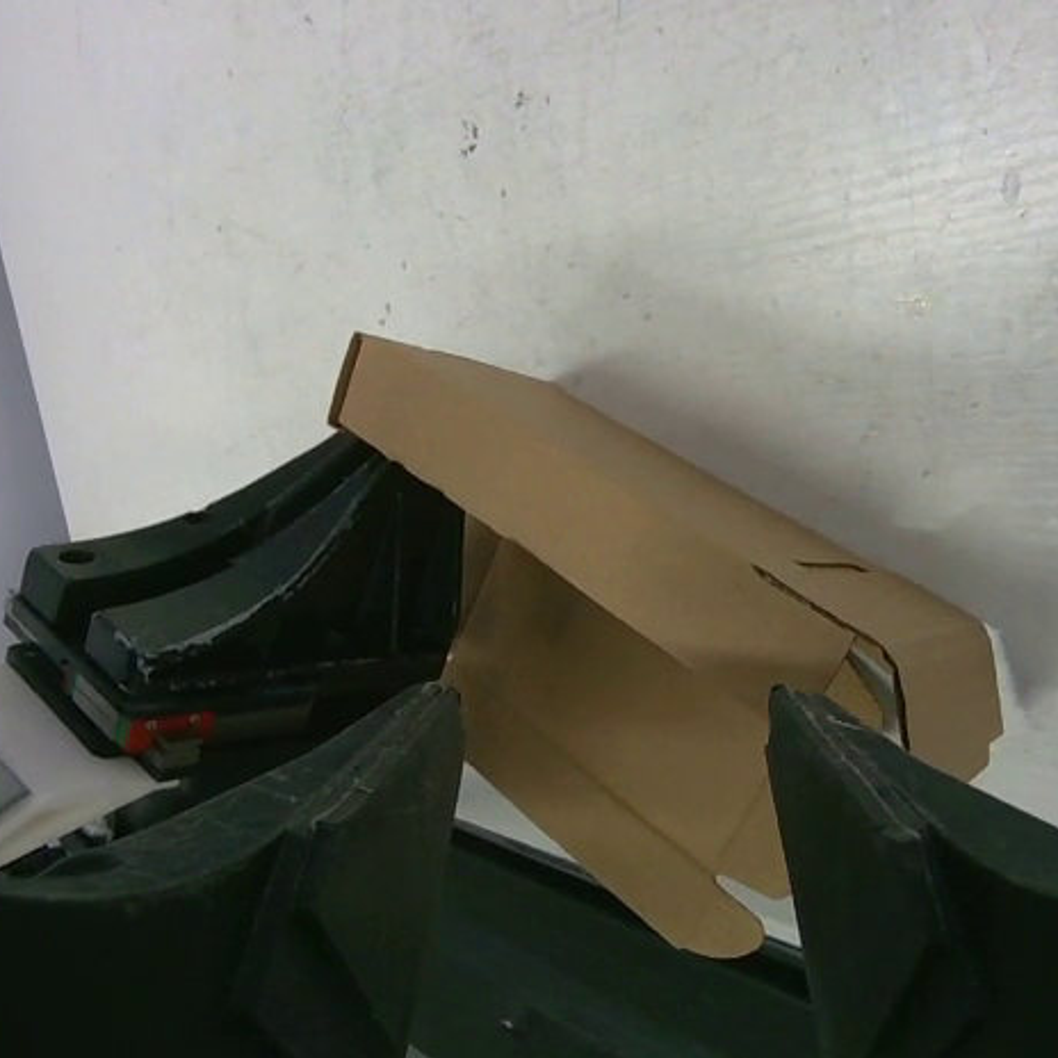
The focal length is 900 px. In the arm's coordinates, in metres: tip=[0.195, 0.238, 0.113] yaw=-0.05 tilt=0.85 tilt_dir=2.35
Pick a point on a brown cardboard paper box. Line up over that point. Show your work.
Brown cardboard paper box: at (639, 598)
Going straight down, the gripper lands at: (718, 596)
Offset right in the image ≈ -0.016 m
Offset up in the image ≈ -0.003 m
Image right, in the arm's axes = (cos(yaw), sin(yaw)) = (cos(-0.05), sin(-0.05)) = (0.999, -0.050)
Image up, in the arm's axes = (-sin(yaw), cos(yaw)) = (0.050, 0.999)
Move = offset right · image right + offset up · image up = -0.016 · (0.999, -0.050) + (-0.003) · (0.050, 0.999) = (-0.016, -0.002) m
Goal = tip + move = (0.195, 0.238) + (-0.016, -0.002) = (0.179, 0.236) m
Distance to move = √((-0.016)² + (-0.002)²) = 0.016 m
Lined up before the move (within 0.02 m)? 0.016 < 0.02, so yes
